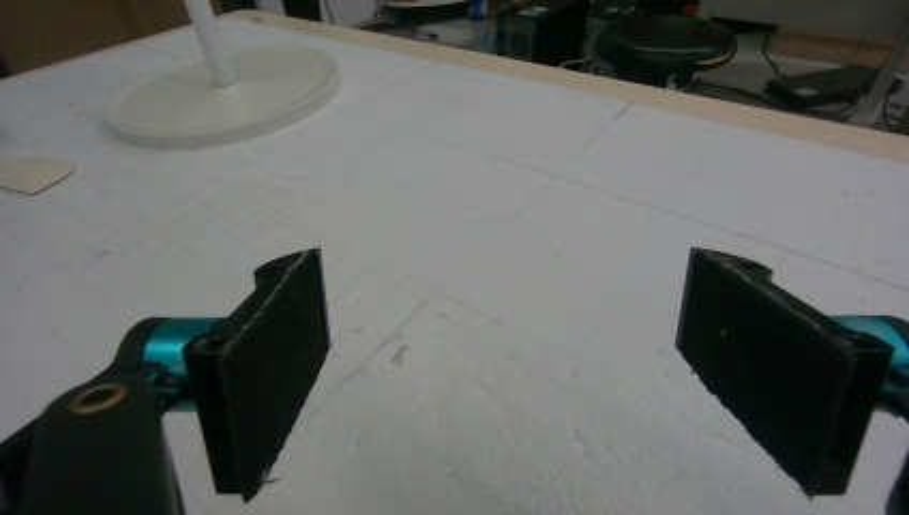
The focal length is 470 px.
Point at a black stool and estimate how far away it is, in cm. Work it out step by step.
Position in the image: (657, 48)
Endpoints: (597, 51), (734, 51)
Size in the image = 734 - 597 = 137 px
True size ≈ 28.8 cm
Depth = focal length · true size / size in the image = 470 · 28.8 / 137 = 98.8 cm
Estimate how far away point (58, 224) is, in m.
0.294
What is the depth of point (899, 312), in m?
0.202
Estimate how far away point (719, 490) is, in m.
0.152
